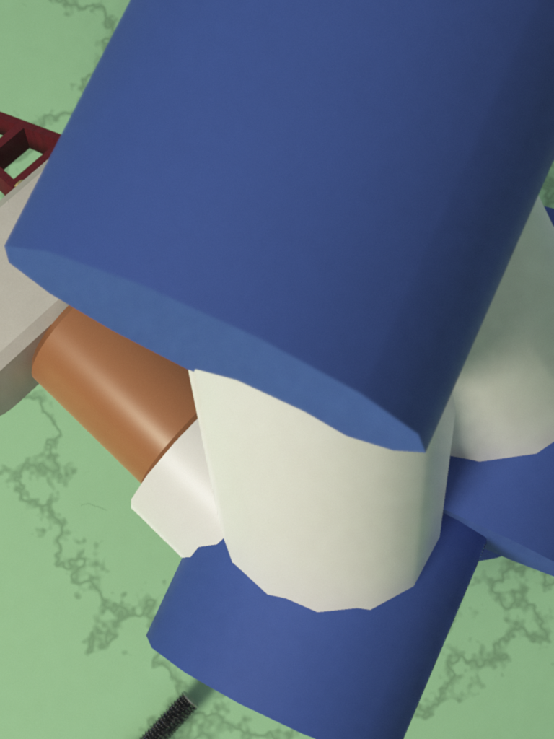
Please determine how far apart the surface at (293, 245) and the surface at (512, 547) are.
a: 566 millimeters
b: 907 millimeters
c: 354 millimeters
d: 221 millimeters
d: 221 millimeters
distance camera the surface at (293, 245)
a: 403 millimeters
b: 92 millimeters
c: 193 millimeters
c: 193 millimeters
Give me the depth of the surface at (477, 307).
a: 74 millimeters
b: 43 millimeters
c: 224 millimeters
d: 129 millimeters
c: 224 millimeters
For my depth test, please say which of the surface at (512, 547) and the surface at (42, 146) is the farther object.
a: the surface at (512, 547)
b: the surface at (42, 146)
b: the surface at (42, 146)
Can you tell me whether the surface at (181, 74) or the surface at (1, 130) is closer to the camera?
a: the surface at (181, 74)
b: the surface at (1, 130)
a: the surface at (181, 74)
Where along the depth axis is the surface at (78, 399), counting from the camera?
a: 1745 millimeters
b: 837 millimeters
c: 402 millimeters
d: 193 millimeters
c: 402 millimeters
Measure the surface at (181, 74) to the surface at (477, 307), straight line.
a: 78 millimeters
b: 41 millimeters
a: 78 millimeters
